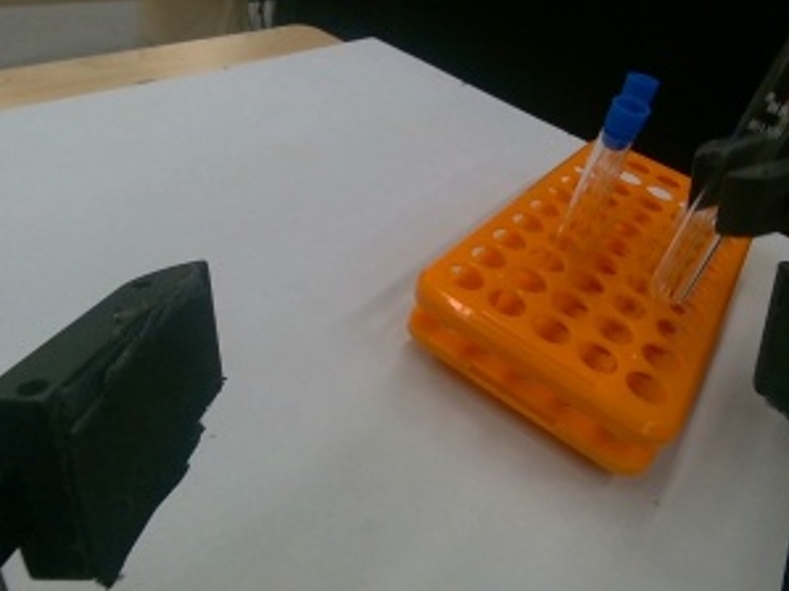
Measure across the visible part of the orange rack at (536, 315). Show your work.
Real size: about 12.4 cm
Opposite edges: (488, 220), (707, 364)
Size in pixels = sqrt((707 - 488)^2 + (364 - 220)^2) = 262 px
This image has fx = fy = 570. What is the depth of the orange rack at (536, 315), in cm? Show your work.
Depth = focal length * real size / size in pixels = 570 * 12.4 / 262 = 27.0 cm
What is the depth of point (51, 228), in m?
0.300
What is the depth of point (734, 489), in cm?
26.4
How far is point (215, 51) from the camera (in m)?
0.559
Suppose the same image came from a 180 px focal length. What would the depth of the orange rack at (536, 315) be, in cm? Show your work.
Depth = focal length * real size / size in pixels = 180 * 12.4 / 262 = 8.5 cm
